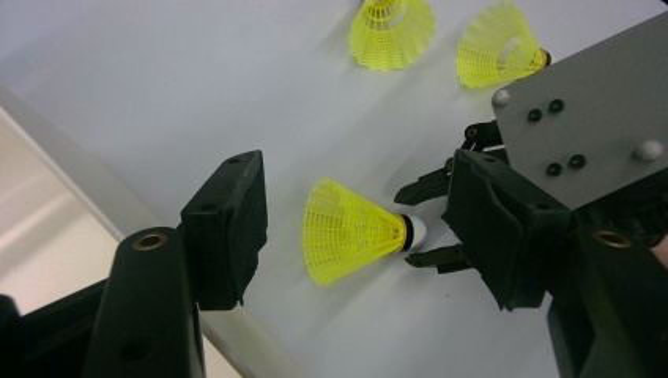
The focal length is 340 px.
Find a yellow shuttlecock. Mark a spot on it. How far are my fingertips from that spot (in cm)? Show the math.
Where the fingertips would meet: pixel (364, 195), depth ~ 11.2 cm
Yellow shuttlecock: pixel (391, 35), depth ~ 28.7 cm
Forward = object depth - fingertip depth = 28.7 - 11.2 = 17.5 cm
Right of the fingertips ~ 3.8 cm
Down from the fingertips ~ -13.1 cm
Straight-line distance = sqrt(forward**2 + right**2 + down**2) = sqrt(17.5**2 + 3.8**2 + (-13.1)**2) = 22.2 cm
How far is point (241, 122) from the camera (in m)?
0.25
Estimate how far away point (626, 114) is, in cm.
11.3
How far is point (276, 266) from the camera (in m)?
0.23
